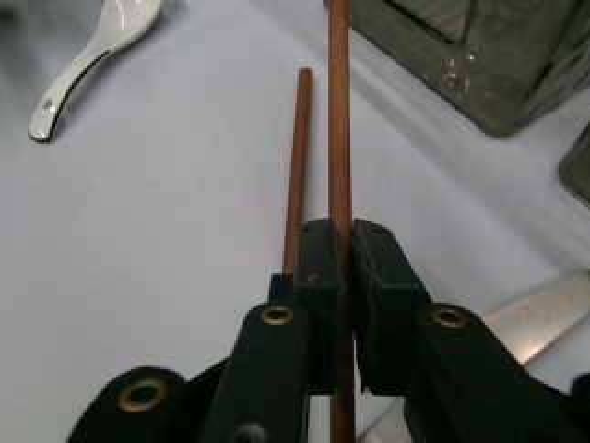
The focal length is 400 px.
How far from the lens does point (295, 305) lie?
7.3 centimetres

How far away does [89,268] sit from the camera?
182mm

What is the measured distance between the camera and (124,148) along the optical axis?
0.707ft

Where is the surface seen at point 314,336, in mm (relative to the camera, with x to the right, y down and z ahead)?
(4, 22, 75)

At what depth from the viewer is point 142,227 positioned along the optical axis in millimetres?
189

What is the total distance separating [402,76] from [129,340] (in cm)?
18.4

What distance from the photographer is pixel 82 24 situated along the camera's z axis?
0.924 feet

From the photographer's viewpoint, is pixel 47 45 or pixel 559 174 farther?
pixel 47 45

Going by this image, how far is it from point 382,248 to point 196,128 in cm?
15.8

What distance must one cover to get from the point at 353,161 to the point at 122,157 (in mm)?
121

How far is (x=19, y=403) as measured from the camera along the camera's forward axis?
15.6 centimetres

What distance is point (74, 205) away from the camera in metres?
0.201

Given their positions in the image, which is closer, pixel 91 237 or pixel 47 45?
pixel 91 237

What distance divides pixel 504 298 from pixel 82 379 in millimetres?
166

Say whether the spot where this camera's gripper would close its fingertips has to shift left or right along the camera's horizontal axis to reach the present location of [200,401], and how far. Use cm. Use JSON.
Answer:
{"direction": "left", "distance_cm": 2.5}

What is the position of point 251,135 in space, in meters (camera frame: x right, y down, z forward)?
(-0.022, -0.044, 0.207)

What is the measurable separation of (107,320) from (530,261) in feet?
0.567

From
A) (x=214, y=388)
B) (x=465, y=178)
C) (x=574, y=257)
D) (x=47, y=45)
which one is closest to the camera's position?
(x=214, y=388)

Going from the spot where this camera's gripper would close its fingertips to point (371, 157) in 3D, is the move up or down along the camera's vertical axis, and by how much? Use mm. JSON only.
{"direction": "up", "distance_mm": 39}

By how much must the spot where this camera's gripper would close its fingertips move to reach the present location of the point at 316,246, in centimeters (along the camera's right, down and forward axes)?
(-0.6, -0.3, -2.4)

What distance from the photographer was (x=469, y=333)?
6.5 cm

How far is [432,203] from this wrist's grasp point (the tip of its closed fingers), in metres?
0.080

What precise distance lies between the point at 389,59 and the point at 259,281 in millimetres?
142

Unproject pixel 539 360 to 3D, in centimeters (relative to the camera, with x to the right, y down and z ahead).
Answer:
(8.5, 4.9, 13.8)

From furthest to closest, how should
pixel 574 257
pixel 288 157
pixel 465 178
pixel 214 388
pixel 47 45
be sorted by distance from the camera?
1. pixel 47 45
2. pixel 288 157
3. pixel 465 178
4. pixel 574 257
5. pixel 214 388

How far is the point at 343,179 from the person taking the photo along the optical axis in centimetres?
10.3
